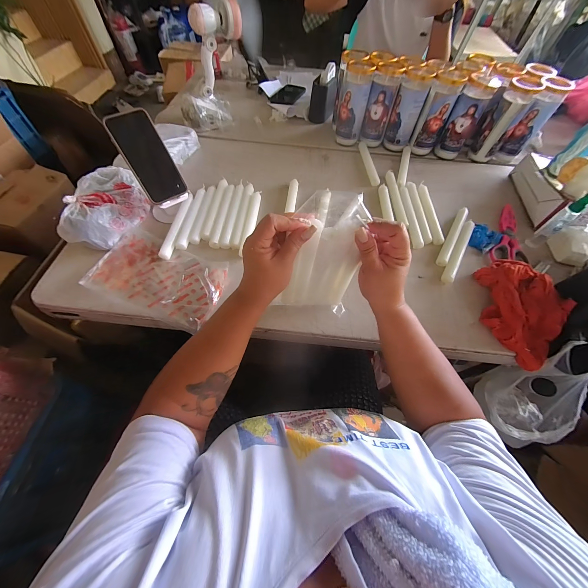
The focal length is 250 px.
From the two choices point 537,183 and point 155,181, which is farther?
point 537,183

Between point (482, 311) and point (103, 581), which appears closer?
point (103, 581)

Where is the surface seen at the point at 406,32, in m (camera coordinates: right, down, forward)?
(0.469, -1.087, 1.038)

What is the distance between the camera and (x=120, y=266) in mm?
502

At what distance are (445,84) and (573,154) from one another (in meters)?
0.35

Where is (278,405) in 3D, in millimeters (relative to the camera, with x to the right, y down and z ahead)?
(-39, 291, 653)

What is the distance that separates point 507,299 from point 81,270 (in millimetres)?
828

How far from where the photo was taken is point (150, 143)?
499 millimetres

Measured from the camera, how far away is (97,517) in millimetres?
198

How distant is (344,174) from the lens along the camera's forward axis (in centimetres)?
68.9

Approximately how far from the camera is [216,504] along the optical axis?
0.20 meters

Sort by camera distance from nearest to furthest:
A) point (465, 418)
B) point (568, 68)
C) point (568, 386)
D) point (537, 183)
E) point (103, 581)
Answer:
1. point (103, 581)
2. point (465, 418)
3. point (568, 386)
4. point (537, 183)
5. point (568, 68)

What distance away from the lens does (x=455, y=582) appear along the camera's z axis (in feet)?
0.46

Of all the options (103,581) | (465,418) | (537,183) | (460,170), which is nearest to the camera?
(103,581)

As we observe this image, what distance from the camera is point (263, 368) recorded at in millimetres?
680

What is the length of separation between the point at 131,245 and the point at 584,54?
2289 millimetres

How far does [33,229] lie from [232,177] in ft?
3.41

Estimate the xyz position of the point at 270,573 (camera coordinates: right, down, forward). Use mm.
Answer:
(-16, 189, 168)

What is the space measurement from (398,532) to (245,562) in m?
0.11

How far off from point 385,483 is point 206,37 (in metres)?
1.00

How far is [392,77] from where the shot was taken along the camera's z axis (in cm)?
65.6

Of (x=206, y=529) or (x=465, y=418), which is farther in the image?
(x=465, y=418)

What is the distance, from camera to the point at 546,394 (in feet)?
1.44
